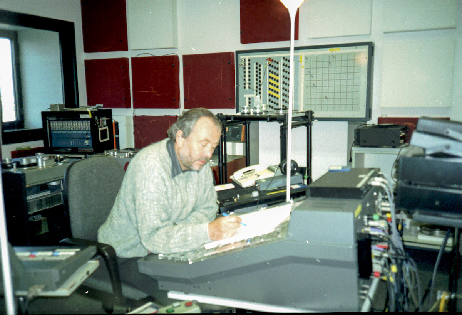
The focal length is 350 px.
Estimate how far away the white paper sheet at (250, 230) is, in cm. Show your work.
Edge pixels: (205, 249), (292, 203)
Physical size across the line of sight ≈ 35.6 cm
Size in the image = √((292 - 205)² + (249 - 203)²) = 98 px
Depth = focal length · physical size / size in the image = 350 · 35.6 / 98 = 127.1 cm
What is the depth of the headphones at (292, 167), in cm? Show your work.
Edge pixels: (278, 166), (298, 166)
Physical size across the line of sight ≈ 11.7 cm
Size in the image = 298 - 278 = 20 px
Depth = focal length · physical size / size in the image = 350 · 11.7 / 20 = 204.7 cm
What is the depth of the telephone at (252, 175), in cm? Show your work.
Edge pixels: (229, 177), (274, 173)
Physical size across the line of sight ≈ 27.1 cm
Size in the image = √((274 - 229)² + (177 - 173)²) = 45 px
Depth = focal length · physical size / size in the image = 350 · 27.1 / 45 = 210.8 cm
